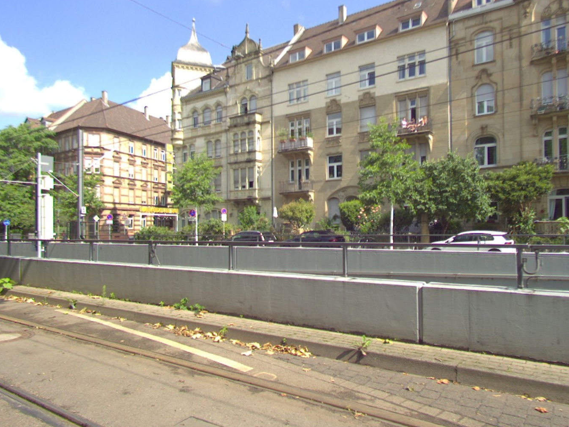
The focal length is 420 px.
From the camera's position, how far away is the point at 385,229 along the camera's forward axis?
27.6 m

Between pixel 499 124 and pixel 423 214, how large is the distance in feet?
29.9

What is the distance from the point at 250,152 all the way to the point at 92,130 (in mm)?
31125

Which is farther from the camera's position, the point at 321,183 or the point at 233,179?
the point at 233,179

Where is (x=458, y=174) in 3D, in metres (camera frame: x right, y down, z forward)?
(10.48, -2.27, 25.49)

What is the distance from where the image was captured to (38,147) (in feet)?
193

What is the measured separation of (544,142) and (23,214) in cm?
5579

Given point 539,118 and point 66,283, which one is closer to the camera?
point 66,283

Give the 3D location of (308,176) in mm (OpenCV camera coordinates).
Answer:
(2113, -3226, 37786)

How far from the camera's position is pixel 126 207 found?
63.8 meters

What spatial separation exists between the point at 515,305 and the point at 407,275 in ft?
9.60

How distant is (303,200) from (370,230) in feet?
31.6

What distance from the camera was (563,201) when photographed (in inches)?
1047

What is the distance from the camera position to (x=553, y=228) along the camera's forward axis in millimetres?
25371

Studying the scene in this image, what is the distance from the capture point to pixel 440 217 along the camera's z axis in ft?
82.3

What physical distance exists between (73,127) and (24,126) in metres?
13.2

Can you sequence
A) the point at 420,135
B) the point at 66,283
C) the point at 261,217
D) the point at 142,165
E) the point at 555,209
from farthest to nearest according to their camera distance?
1. the point at 142,165
2. the point at 261,217
3. the point at 420,135
4. the point at 555,209
5. the point at 66,283

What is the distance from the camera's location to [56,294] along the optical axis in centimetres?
936

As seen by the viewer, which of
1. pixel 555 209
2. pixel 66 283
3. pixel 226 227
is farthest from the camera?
pixel 226 227

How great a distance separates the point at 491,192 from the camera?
27.1 m

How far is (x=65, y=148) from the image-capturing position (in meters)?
62.4

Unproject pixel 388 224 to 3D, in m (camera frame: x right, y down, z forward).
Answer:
(6.77, 0.71, 27.69)

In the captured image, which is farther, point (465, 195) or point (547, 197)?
point (547, 197)
